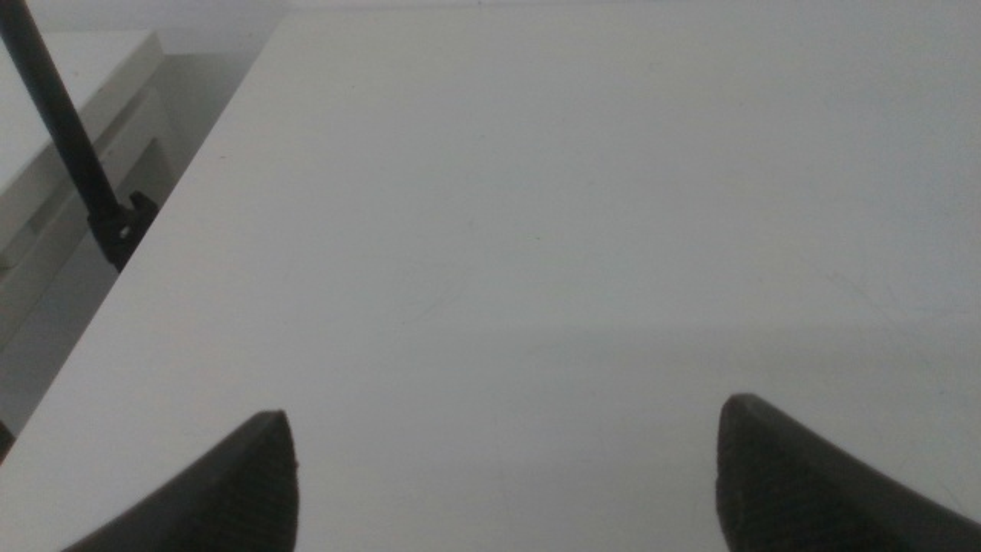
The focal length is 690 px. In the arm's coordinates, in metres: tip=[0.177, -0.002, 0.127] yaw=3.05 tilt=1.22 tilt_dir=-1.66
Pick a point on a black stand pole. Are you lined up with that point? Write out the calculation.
Black stand pole: at (69, 146)
Where the gripper would land if lowered vertically: below the picture
Offset right in the picture ≈ -0.246 m
Offset up in the picture ≈ 0.287 m
Picture right, in the arm's axes = (cos(yaw), sin(yaw)) = (cos(3.05), sin(3.05)) = (-0.996, 0.091)
Picture up, in the arm's axes = (-sin(yaw), cos(yaw)) = (-0.091, -0.996)
Move = offset right × picture right + offset up × picture up = -0.246 × (-0.996, 0.091) + 0.287 × (-0.091, -0.996) = (0.219, -0.308) m
Goal = tip + move = (0.177, -0.002) + (0.219, -0.308) = (0.396, -0.310) m
Distance to move = √(0.219² + (-0.308)²) = 0.378 m
Lined up (within 0.02 m)? 0.378 ≥ 0.02, so no
